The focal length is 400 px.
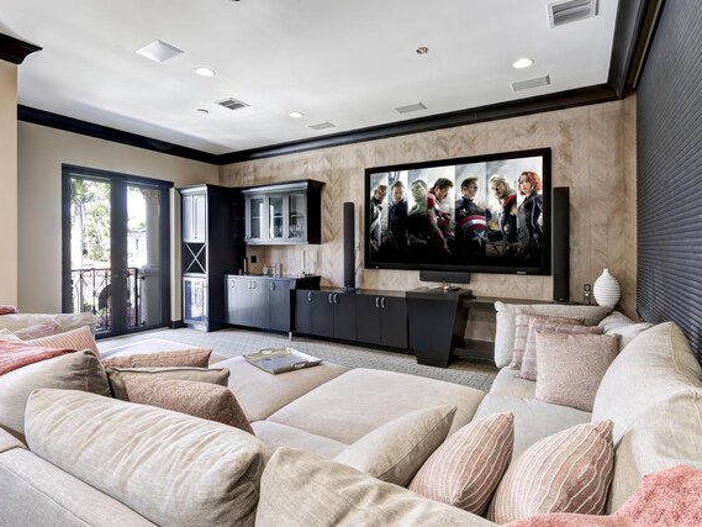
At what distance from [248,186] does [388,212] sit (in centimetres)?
248

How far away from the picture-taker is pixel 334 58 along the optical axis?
11.2ft

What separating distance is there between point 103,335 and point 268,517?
235 inches

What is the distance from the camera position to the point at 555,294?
12.9 feet

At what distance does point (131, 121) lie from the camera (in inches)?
204

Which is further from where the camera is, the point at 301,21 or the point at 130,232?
the point at 130,232

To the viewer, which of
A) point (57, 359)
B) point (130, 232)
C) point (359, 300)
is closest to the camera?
point (57, 359)

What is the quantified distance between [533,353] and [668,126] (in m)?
1.55

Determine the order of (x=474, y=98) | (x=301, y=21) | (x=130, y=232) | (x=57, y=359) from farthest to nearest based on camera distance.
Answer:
1. (x=130, y=232)
2. (x=474, y=98)
3. (x=301, y=21)
4. (x=57, y=359)

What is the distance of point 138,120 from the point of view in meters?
5.13

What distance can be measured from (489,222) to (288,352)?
2.79 m

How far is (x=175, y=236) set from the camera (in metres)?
6.45

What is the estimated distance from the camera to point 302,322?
18.3 ft

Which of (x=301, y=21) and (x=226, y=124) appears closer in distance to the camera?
(x=301, y=21)

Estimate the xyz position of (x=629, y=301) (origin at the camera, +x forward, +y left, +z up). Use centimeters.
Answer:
(384, -275, -38)

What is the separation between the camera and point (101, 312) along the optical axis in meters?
5.71

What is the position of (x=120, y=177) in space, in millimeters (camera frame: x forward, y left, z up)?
(5738, 3190, 1199)

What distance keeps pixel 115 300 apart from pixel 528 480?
6145mm

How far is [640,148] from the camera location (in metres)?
3.32

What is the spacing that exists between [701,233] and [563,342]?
818 millimetres

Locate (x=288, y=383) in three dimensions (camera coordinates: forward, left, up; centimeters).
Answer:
(231, 35, -68)

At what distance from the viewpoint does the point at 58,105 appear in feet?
15.2

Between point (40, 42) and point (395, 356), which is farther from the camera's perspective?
point (395, 356)
